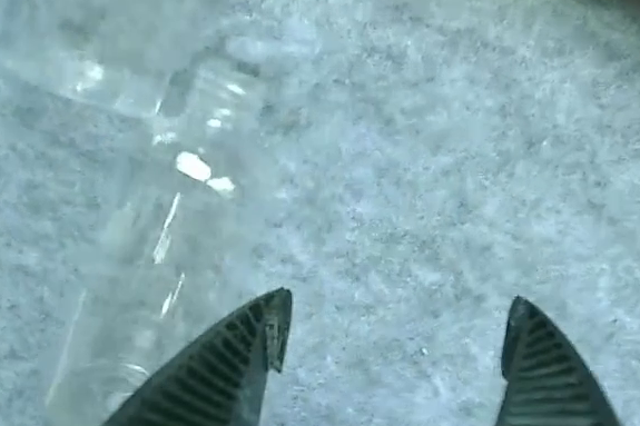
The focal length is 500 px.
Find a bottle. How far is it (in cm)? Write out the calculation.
Location: (160, 285)
Opposite edges: (100, 235), (250, 293)
Size in pixels = sqrt((250 - 100)^2 + (293 - 235)^2) = 161 px
Actual size ≈ 5.1 cm
Depth = focal length * actual size / size in pixels = 500 * 5.1 / 161 = 15.8 cm
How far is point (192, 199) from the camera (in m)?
0.16
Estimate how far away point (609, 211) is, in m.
0.15
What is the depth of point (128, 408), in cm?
8.2
